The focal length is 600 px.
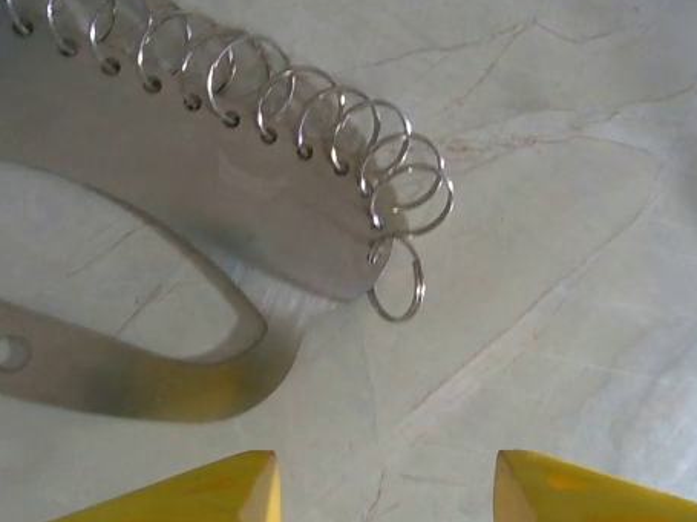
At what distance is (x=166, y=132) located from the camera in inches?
5.90

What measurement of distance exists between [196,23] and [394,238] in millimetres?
76

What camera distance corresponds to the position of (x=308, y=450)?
0.513 ft

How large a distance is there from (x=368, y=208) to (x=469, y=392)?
0.194 feet

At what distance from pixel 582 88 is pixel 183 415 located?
151 millimetres

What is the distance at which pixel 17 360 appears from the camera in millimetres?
141

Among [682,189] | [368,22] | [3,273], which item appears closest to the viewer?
[3,273]

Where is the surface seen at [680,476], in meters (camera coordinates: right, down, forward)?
(0.106, 0.069, 0.186)

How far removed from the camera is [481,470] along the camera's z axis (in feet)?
0.552

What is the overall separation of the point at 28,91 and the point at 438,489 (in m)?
0.145

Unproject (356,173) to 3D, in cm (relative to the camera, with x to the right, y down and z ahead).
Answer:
(0.2, -2.3, 16.2)

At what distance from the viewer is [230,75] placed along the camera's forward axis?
156mm

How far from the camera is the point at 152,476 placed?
147mm

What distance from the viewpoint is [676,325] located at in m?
0.189

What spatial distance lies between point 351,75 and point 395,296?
0.203 ft

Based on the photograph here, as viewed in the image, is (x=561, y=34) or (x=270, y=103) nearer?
(x=270, y=103)

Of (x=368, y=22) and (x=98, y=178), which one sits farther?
(x=368, y=22)

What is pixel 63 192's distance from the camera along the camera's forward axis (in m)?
0.145

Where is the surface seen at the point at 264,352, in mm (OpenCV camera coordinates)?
(-21, 23, 155)

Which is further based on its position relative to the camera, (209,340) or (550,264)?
(550,264)

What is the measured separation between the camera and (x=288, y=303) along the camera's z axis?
15.7cm

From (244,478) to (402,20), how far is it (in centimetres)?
13.5

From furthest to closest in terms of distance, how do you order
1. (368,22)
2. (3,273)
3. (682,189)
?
(682,189) → (368,22) → (3,273)
